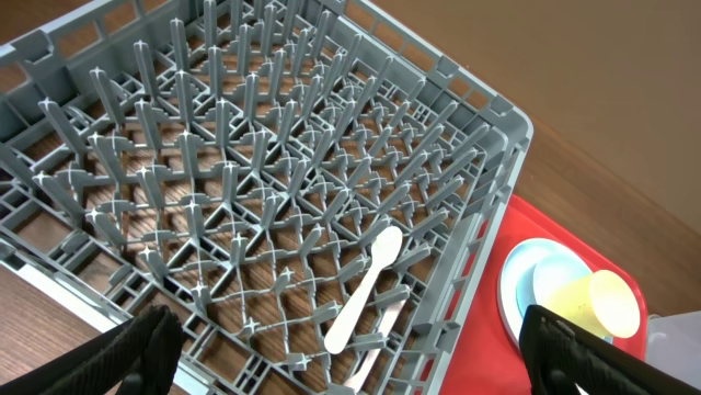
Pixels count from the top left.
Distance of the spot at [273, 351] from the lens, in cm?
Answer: 35.7 centimetres
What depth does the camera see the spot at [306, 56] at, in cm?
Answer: 54.0 centimetres
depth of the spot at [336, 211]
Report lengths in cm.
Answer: 41.8 centimetres
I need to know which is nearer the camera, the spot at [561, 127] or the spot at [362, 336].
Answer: the spot at [362, 336]
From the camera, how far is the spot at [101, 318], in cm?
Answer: 26.8 centimetres
